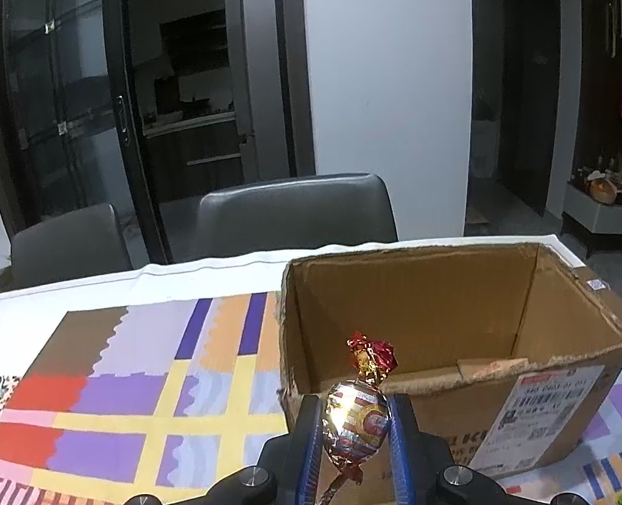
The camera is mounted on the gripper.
Along the viewing direction, how far away is the spot at x=281, y=399?
Options: 189 mm | 113 mm | 315 mm | 68 mm
189 mm
how far away is the foil candy located at x=357, y=425 from the camera in this shot
Options: 48 mm | 23 mm | 103 mm
103 mm
How far is the spot at x=88, y=449 from me, looking through this camera?
Options: 157 mm | 322 mm | 76 mm | 660 mm
322 mm
Say the depth of the spot at x=349, y=491.
Options: 497 mm | 233 mm | 341 mm | 726 mm
233 mm
I'd like to know how much farther the spot at x=426, y=326 is than the spot at x=507, y=485 from where the camera is.
Options: 100 mm | 71 mm | 142 mm
100 mm
Depth order question: does the spot at x=548, y=139 come after the spot at x=204, y=267 going away from the camera?
Options: No | Yes
Yes
Calculate the distance from the foil candy located at x=357, y=425 to the spot at x=88, y=449.
Options: 762 mm | 380 mm
380 mm
